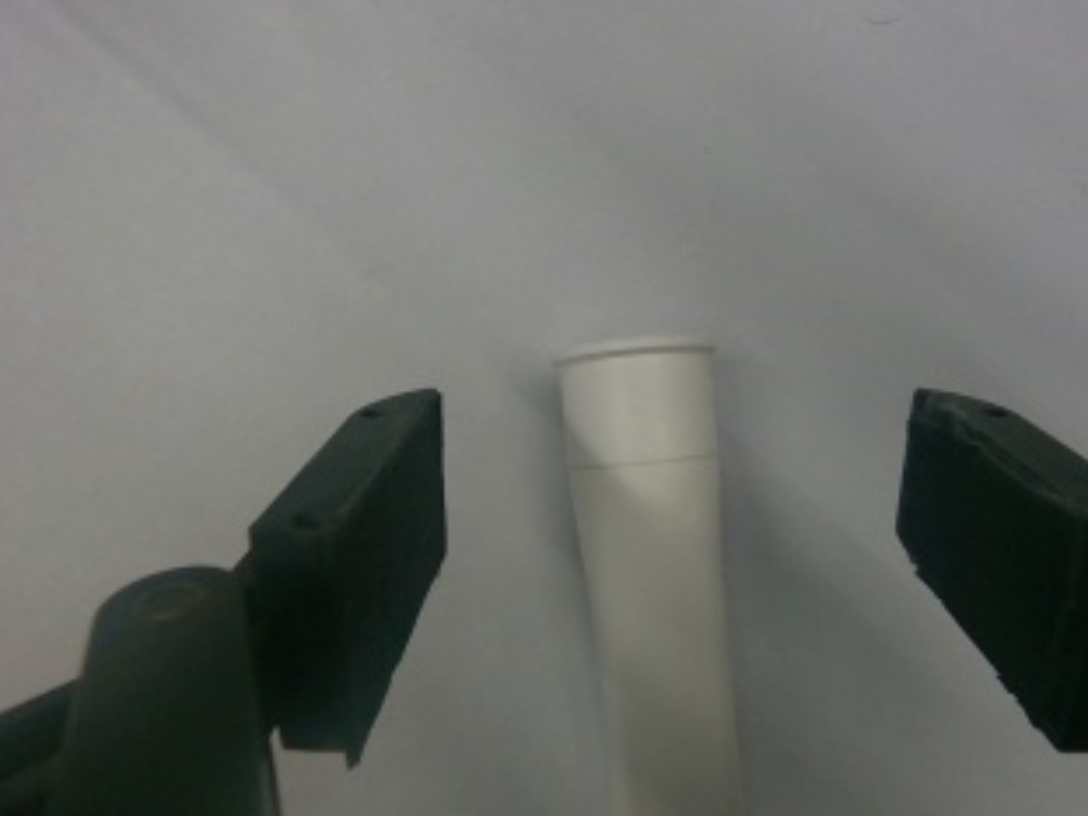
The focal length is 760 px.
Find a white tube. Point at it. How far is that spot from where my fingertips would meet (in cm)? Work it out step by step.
Where the fingertips would meet: pixel (664, 439), depth ≈ 11.2 cm
White tube: pixel (652, 555), depth ≈ 11.2 cm
Forward = object depth − fingertip depth = 11.2 − 11.2 = 0.0 cm
Right of the fingertips ≈ -0.2 cm
Down from the fingertips ≈ 1.7 cm
Total distance = √(forward² + right² + down²) = √(0.0² + (-0.2)² + 1.7²) = 1.7 cm
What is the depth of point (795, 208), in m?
0.14
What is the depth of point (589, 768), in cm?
13.1
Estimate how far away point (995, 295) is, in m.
0.14
